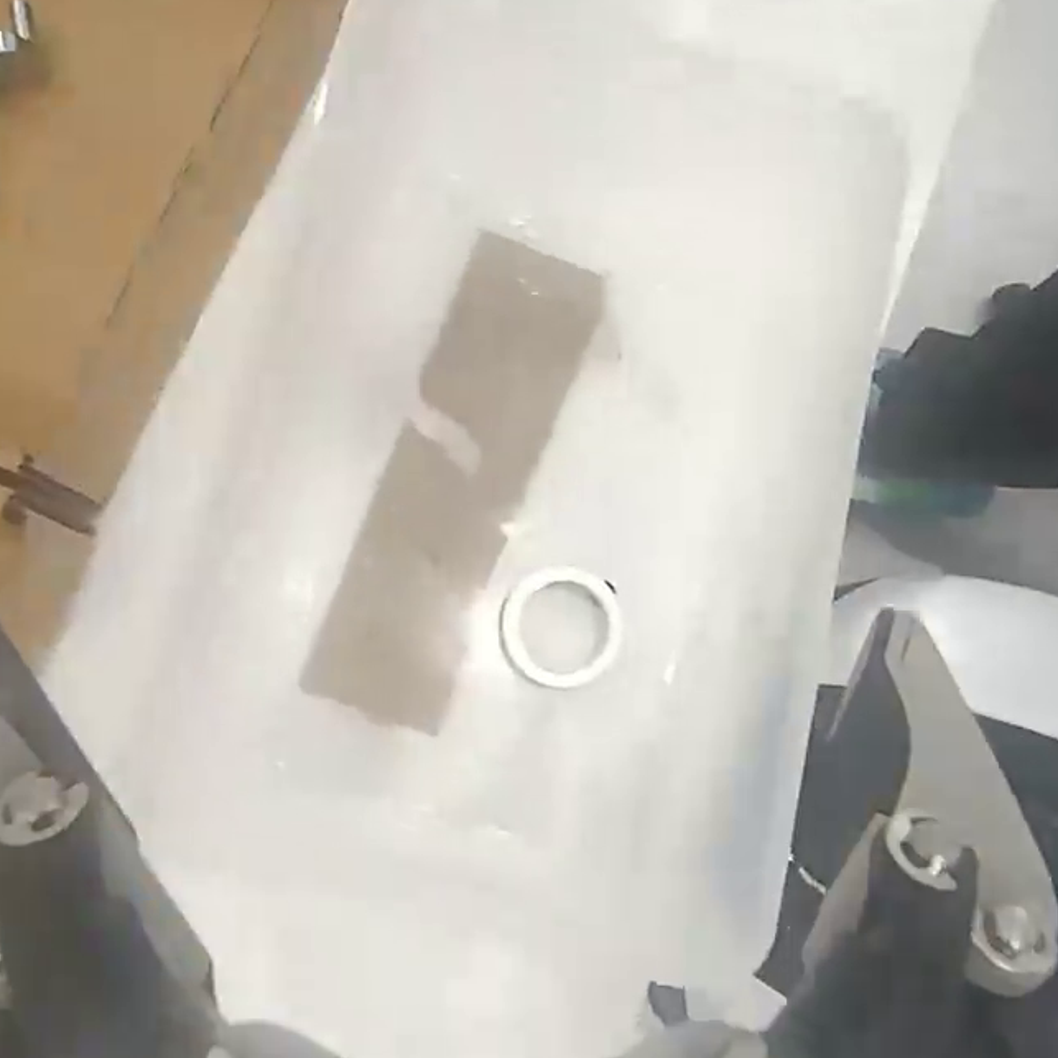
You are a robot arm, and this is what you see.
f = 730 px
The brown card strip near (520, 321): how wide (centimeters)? roughly 6.4 cm
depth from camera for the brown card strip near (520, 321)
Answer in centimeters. roughly 35.9 cm
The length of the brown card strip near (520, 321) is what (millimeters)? roughly 239 mm
